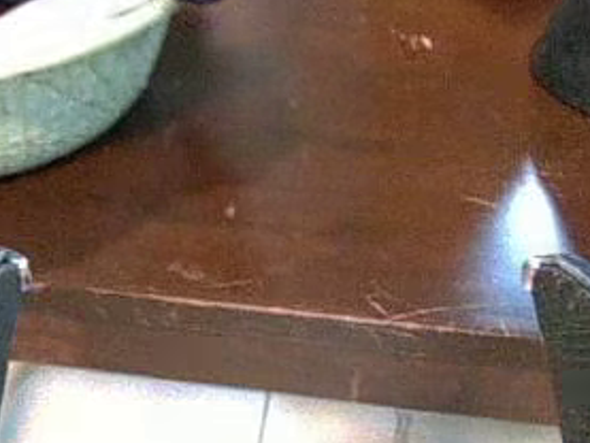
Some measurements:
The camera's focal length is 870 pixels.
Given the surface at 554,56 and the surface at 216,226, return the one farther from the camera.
the surface at 554,56
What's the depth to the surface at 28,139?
15.1 inches
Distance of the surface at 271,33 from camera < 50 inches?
yes
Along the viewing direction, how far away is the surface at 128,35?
14.5 inches
